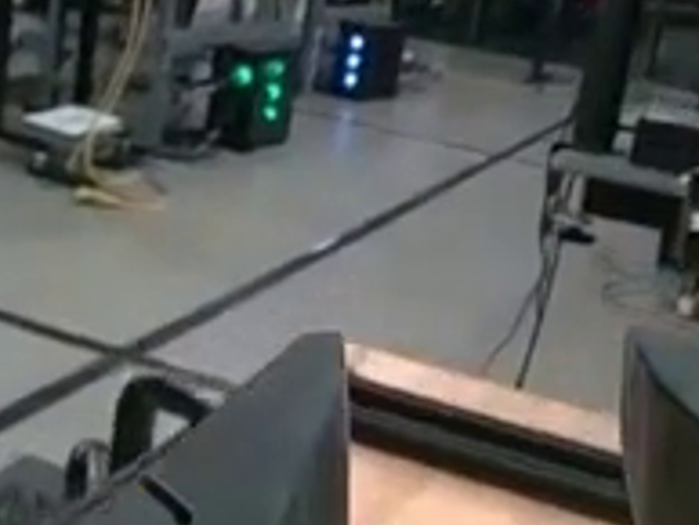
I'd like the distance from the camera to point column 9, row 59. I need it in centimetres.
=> 503.5 cm.
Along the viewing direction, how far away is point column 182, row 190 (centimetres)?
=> 460.3 cm.
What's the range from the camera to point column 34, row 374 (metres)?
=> 2.911 m.
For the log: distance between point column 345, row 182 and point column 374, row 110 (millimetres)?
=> 1245 mm.
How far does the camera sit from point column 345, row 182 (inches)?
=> 199.7 in.
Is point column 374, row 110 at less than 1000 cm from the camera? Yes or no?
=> Yes.
